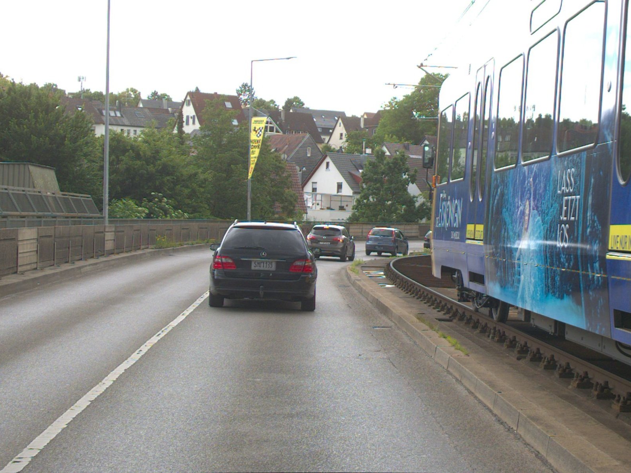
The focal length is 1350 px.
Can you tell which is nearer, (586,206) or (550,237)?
(586,206)

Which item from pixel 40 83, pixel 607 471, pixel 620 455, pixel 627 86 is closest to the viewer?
pixel 607 471

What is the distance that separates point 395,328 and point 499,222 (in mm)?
5449

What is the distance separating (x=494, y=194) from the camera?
15272 millimetres

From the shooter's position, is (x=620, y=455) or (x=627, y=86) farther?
(x=627, y=86)

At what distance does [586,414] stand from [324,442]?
190 centimetres

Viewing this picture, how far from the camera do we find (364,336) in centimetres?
1816

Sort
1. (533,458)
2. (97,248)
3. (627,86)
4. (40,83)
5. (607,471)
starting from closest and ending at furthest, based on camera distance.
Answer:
(607,471) < (533,458) < (627,86) < (97,248) < (40,83)

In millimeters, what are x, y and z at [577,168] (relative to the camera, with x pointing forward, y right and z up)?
(10818, 2094, 541)

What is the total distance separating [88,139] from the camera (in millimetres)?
72530

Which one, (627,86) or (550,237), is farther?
(550,237)

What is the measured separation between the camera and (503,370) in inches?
498

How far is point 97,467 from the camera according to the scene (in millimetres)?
8192

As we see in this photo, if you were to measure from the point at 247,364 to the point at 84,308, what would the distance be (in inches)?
315

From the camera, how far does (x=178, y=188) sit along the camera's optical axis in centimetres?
7772

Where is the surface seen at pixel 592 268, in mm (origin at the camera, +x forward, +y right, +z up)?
(10024, 2051, -238)

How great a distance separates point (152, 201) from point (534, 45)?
65981mm

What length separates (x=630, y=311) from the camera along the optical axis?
897 centimetres

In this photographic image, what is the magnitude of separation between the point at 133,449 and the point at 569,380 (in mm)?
5105

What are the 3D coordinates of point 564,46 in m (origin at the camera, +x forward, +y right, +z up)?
(11.55, 2.13, 1.61)

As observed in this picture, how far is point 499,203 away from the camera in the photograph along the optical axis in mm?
14724

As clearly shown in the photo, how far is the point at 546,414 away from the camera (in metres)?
9.68

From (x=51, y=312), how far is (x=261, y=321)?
10.3ft
